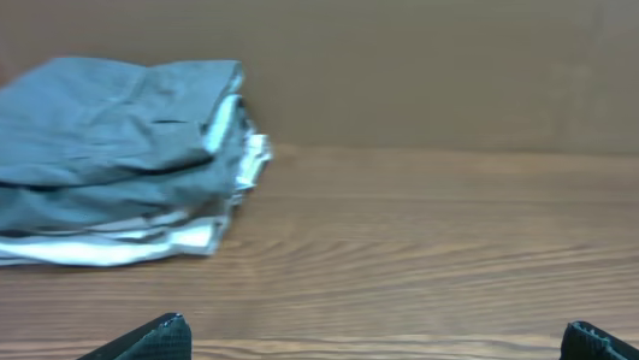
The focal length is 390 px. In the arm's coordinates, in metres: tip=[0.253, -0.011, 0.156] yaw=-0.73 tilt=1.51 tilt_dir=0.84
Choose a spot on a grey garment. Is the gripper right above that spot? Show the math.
Grey garment: pixel (100, 119)
Spot straight below the gripper: below the image
Error right in the image ≈ -0.260 m
Error up in the image ≈ 0.288 m
Image right, in the arm's axes = (cos(yaw), sin(yaw)) = (cos(-0.73), sin(-0.73)) = (0.745, -0.667)
Image up, in the arm's axes = (-sin(yaw), cos(yaw)) = (0.667, 0.745)
Move = error right × image right + error up × image up = -0.260 × (0.745, -0.667) + 0.288 × (0.667, 0.745) = (-0.002, 0.388) m
Goal = tip + move = (0.253, -0.011) + (-0.002, 0.388) = (0.251, 0.377) m
Distance to move = √((-0.002)² + 0.388²) = 0.388 m
Lined up (within 0.02 m)? 0.388 ≥ 0.02, so no
